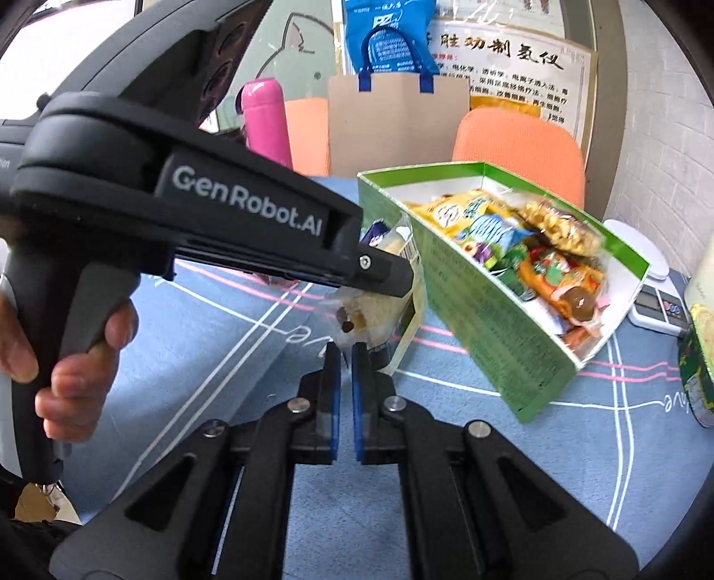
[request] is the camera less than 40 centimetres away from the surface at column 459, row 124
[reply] No
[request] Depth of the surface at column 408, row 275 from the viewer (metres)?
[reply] 0.124
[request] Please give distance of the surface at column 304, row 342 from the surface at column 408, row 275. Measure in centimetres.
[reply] 11.3
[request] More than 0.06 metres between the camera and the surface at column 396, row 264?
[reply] Yes
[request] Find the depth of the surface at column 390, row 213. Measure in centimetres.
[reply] 24.4
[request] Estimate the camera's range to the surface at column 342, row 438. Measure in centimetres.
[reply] 14.4
